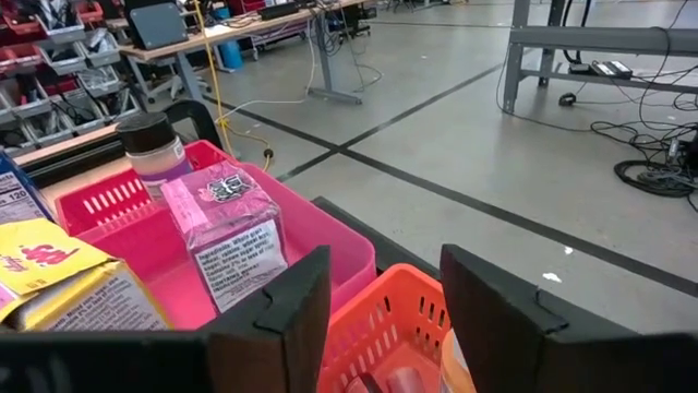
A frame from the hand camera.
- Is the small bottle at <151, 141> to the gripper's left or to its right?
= left
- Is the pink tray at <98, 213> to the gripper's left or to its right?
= left
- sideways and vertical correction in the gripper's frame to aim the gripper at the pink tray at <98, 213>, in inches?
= 10.5 to the left / 3.3 down
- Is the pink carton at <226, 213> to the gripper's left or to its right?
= left
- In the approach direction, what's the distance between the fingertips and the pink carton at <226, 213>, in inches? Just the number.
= 1.8
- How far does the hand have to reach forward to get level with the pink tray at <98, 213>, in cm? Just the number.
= 23.1
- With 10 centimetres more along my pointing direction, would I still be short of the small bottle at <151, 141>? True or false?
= True
